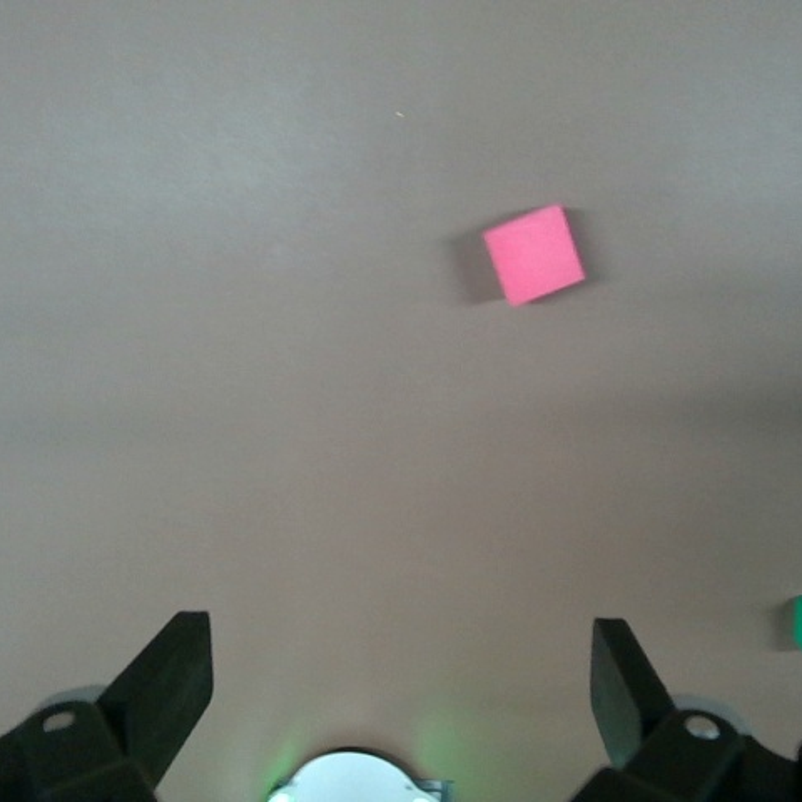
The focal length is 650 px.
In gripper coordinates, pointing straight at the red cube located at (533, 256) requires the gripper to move up.
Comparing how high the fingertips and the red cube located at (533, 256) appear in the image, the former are lower.
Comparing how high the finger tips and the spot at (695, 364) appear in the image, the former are lower.
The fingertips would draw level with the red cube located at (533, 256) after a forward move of 0.335 meters.
